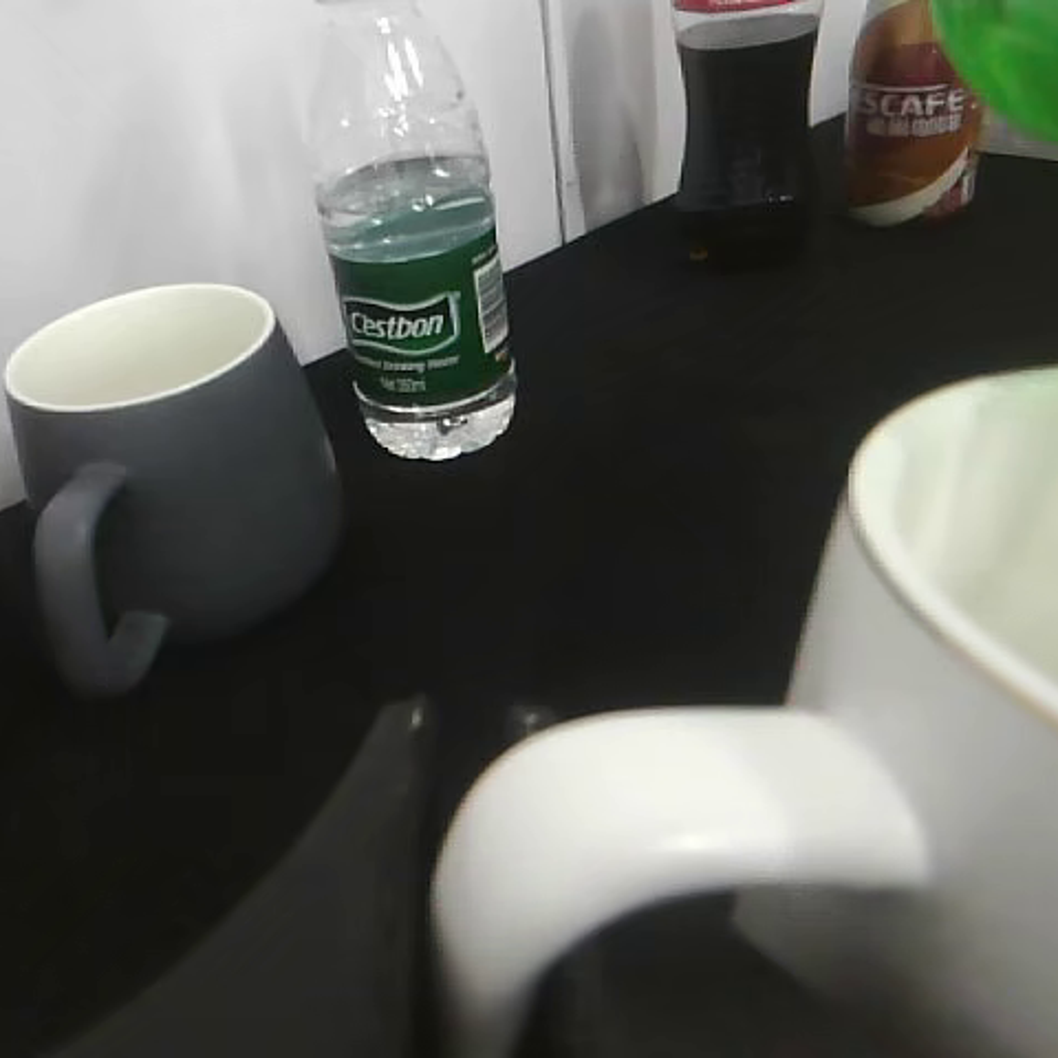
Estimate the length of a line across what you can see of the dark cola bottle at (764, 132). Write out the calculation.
True size ≈ 4.8 cm
Edges: (686, 132), (810, 132)
Size in the image = 810 - 686 = 124 px
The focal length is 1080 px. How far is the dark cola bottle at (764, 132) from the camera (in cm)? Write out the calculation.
Distance = focal length * true size / size in the image = 1080 * 4.8 / 124 = 41.8 cm
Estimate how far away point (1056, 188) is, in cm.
47.9
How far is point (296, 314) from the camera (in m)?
0.46
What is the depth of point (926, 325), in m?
0.40
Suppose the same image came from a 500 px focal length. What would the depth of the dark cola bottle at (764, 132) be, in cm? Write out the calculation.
Distance = focal length * true size / size in the image = 500 * 4.8 / 124 = 19.4 cm
